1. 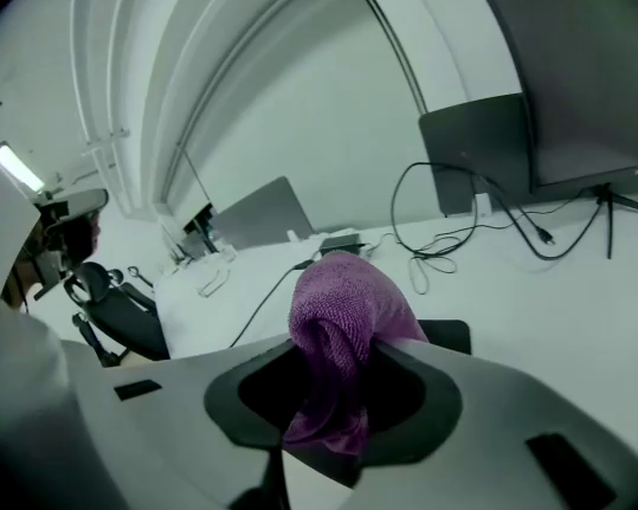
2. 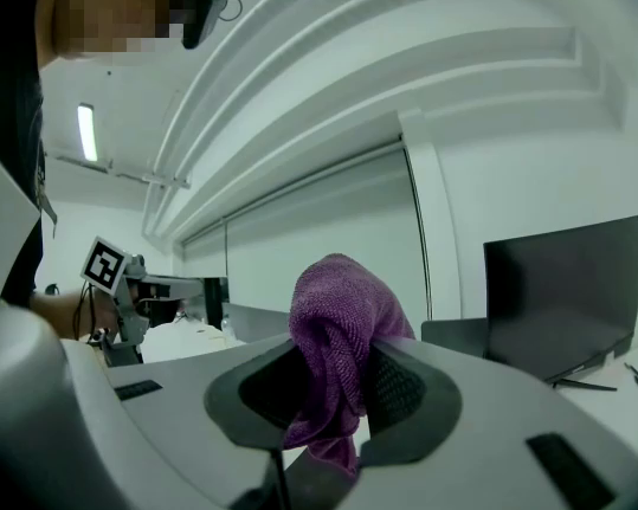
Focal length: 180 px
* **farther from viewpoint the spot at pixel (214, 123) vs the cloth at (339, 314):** the spot at pixel (214, 123)
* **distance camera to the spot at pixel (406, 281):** 0.751 m
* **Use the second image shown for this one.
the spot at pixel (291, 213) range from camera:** 1.181 m
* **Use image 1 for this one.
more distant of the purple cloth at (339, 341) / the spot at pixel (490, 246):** the spot at pixel (490, 246)
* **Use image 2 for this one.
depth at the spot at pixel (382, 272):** 0.819 m
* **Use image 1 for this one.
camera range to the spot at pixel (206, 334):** 0.437 m
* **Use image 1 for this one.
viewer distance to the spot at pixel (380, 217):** 0.758 m
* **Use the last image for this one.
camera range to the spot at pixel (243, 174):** 1.196 m
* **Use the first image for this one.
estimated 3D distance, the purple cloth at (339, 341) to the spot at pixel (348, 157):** 0.743 m
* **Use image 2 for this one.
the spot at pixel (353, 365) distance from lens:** 0.081 m
